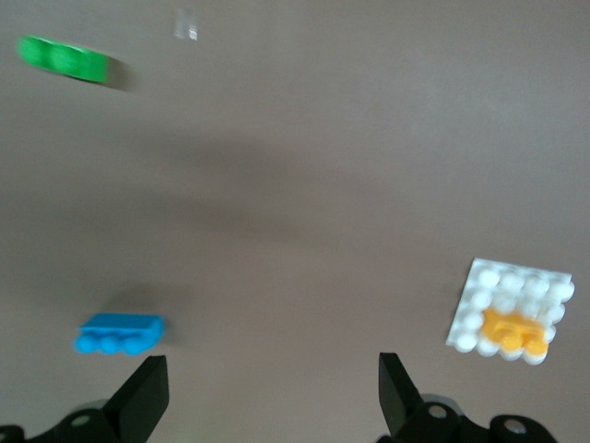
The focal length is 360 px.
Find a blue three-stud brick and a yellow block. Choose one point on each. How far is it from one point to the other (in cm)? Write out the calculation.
Blue three-stud brick: pixel (120, 332), depth ≈ 48.2 cm
Yellow block: pixel (516, 332), depth ≈ 45.5 cm
Gap across the image ≈ 52.2 cm
Depth gap = 48.2 − 45.5 = 2.7 cm
Straight-line distance = √(gap across the image² + depth gap²) = √(52.2² + 2.7²) = 52.3 cm
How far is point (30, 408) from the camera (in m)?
0.587
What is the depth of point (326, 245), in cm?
47.0
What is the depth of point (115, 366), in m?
0.551
